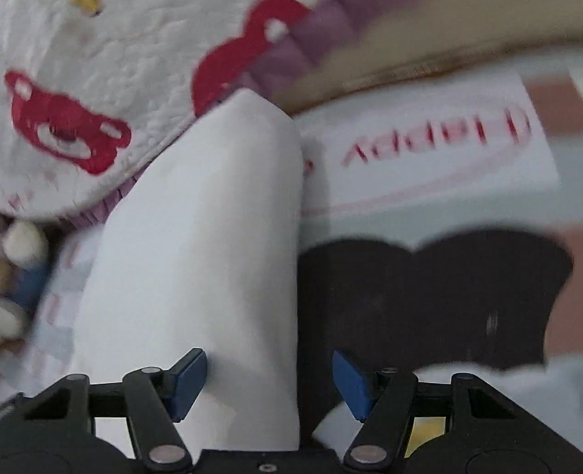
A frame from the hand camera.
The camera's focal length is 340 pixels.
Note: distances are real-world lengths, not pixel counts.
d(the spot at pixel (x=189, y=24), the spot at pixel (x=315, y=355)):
0.308 m
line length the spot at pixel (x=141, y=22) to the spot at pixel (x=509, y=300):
0.380 m
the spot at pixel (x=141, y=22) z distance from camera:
0.274 m
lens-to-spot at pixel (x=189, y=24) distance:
0.274 m
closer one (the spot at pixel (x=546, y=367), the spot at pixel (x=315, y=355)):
the spot at pixel (x=546, y=367)
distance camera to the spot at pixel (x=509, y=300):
0.150 m
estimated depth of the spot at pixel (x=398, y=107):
0.267 m
